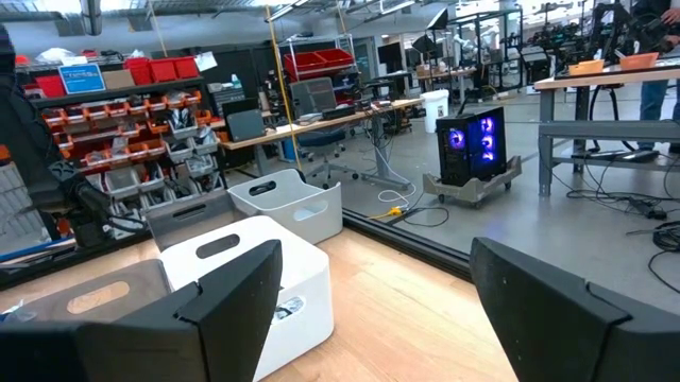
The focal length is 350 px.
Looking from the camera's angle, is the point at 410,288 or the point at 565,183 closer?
the point at 410,288

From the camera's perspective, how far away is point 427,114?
158.49 inches

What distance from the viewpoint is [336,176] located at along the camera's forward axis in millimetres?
3533

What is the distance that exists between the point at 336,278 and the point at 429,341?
0.16 meters

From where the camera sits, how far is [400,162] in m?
3.60

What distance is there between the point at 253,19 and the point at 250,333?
16.536ft

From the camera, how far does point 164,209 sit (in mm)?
586

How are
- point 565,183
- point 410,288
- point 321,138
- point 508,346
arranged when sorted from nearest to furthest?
1. point 508,346
2. point 410,288
3. point 565,183
4. point 321,138

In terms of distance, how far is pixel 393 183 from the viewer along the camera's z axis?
2998mm

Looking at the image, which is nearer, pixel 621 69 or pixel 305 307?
pixel 305 307

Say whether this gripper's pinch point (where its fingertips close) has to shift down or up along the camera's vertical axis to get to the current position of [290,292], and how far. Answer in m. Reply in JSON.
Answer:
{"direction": "down", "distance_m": 0.071}

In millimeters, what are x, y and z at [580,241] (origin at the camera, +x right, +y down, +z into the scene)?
(1269, 264, 1807)

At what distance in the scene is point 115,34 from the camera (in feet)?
12.99

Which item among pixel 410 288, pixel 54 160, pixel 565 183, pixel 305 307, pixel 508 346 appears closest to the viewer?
pixel 508 346

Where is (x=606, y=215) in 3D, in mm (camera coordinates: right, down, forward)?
(1570, 143, 2017)

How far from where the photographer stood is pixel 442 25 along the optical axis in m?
4.09

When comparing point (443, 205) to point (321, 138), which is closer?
point (443, 205)

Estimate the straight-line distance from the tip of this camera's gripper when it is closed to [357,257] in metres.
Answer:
0.39

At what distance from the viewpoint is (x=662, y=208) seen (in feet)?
6.48

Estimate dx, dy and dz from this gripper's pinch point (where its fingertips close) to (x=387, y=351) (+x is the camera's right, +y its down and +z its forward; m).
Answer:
(0.032, 0.132, 0.212)

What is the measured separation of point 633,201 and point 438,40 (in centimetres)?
307.6

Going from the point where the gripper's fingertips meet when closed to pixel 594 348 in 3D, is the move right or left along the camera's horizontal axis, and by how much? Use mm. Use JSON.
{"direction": "right", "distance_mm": 34}

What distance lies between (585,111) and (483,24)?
2429 millimetres

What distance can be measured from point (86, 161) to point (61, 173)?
1477 mm

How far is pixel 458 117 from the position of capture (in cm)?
244.7

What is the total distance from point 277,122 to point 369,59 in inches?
89.80

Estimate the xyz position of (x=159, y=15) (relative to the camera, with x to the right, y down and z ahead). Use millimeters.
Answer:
(-2190, -2124, 4075)
